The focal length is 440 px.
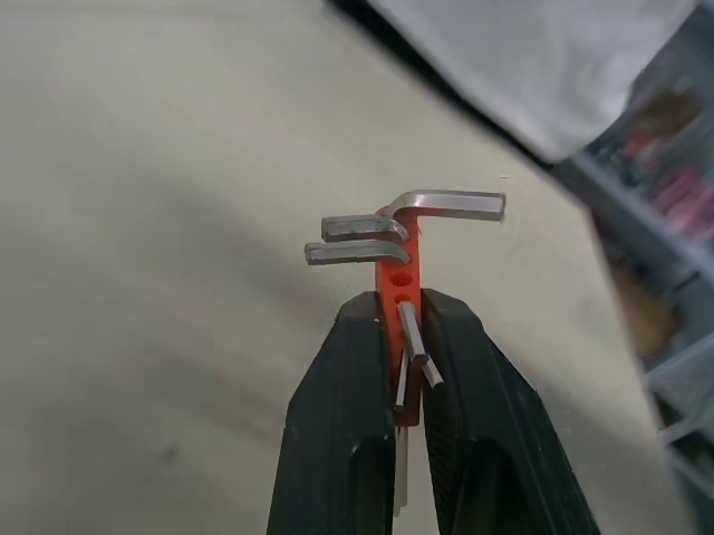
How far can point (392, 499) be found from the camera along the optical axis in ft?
0.206

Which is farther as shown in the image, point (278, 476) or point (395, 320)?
point (395, 320)

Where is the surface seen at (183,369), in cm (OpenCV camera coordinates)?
(-4.6, 2.6, 11.6)

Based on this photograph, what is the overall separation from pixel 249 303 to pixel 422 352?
0.270 feet

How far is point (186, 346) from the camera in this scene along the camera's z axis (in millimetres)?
121

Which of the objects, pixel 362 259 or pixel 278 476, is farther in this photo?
pixel 362 259

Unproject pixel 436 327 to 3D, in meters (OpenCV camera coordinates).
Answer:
(0.014, 0.010, 0.079)

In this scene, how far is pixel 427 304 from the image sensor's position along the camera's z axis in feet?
0.287

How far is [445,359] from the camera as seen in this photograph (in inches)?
2.82

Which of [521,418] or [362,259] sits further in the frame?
[362,259]

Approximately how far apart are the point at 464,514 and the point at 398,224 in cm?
5.1

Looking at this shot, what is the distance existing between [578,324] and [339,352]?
0.283m

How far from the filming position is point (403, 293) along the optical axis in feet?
0.287

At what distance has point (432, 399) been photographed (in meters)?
0.074

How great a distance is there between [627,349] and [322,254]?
33.5 cm

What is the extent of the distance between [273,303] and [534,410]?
10.1 cm

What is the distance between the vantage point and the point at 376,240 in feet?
0.287

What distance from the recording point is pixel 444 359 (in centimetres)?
7.2

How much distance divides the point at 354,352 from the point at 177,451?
0.178ft

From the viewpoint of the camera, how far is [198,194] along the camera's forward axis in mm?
165

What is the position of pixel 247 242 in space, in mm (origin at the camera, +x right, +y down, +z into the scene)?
(-41, -10, 162)
